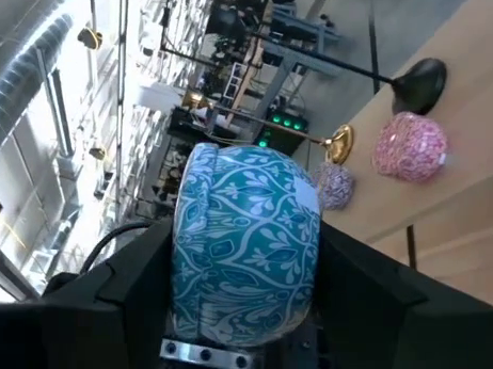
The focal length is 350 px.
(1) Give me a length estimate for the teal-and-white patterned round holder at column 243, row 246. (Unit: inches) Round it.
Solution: Somewhere around 2 inches.
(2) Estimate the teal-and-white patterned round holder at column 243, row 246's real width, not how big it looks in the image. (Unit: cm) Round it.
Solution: Looks like 4 centimeters.
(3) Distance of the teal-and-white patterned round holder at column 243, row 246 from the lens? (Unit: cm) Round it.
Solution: Maybe 9 centimeters.
